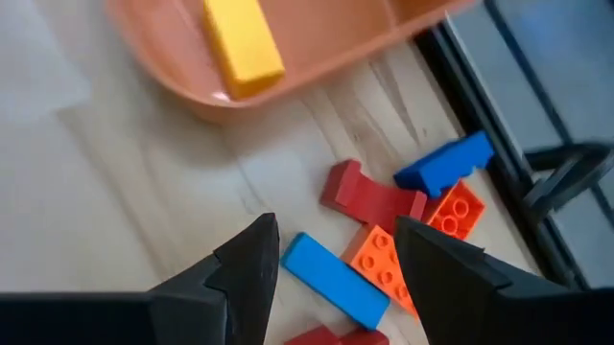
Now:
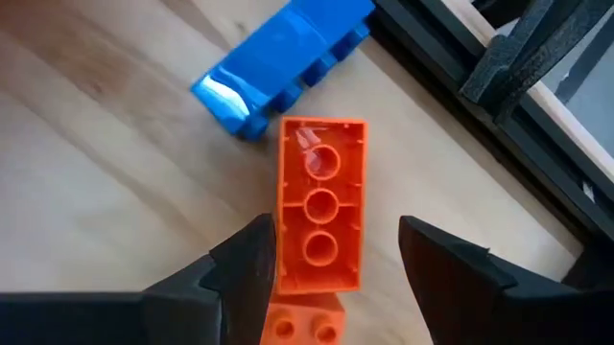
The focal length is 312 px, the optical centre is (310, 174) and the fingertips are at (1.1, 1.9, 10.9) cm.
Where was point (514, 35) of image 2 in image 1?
[549, 180]
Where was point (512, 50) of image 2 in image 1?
[548, 188]
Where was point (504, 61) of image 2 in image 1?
[544, 192]
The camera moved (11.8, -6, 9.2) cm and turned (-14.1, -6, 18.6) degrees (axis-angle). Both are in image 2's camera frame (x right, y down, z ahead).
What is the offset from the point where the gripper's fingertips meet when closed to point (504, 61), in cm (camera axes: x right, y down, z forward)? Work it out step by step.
In image 1: (544, 192)
Lens distortion: too large to triangulate
Estimated depth ~ 11.2 cm
Right of the camera = (x - centre x) * depth / focal length = (504 - 310) * 11.2 / 312 = 7.0 cm
Down from the camera = (y - centre y) * depth / focal length = (61 - 174) * 11.2 / 312 = -4.1 cm
Offset = (right, down, depth) - fingertips = (7.0, -4.1, 11.2) - (1.1, 1.9, 10.9) = (5.9, -6.0, 0.3) cm
Between the fingers? no
